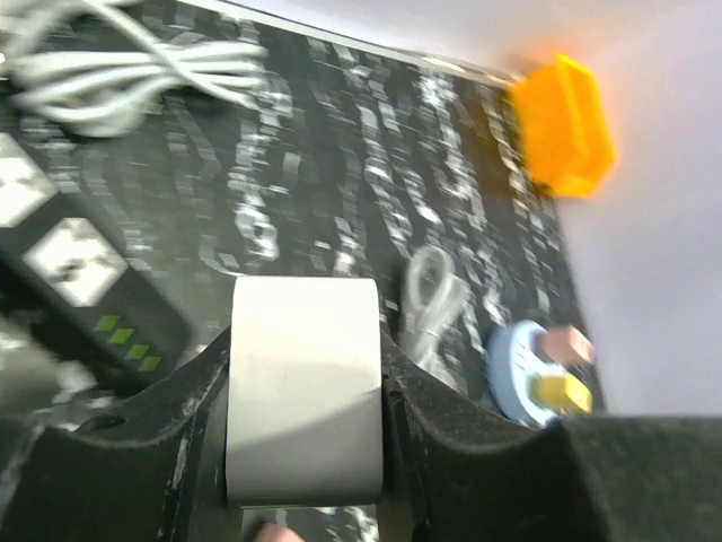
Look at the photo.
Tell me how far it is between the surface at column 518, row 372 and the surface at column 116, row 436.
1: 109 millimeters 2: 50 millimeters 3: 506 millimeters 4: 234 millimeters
3
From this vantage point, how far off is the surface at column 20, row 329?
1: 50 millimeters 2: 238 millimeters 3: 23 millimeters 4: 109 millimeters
2
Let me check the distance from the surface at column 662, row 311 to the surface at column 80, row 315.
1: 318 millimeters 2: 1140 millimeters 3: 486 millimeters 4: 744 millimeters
4
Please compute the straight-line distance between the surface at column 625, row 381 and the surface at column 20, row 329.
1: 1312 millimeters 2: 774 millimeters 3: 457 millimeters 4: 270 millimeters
2
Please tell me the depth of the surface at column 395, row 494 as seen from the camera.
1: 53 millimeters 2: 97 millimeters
2
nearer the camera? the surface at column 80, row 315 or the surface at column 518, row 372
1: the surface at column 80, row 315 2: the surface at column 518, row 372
1
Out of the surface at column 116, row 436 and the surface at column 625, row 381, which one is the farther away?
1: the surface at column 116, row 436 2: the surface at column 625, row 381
2
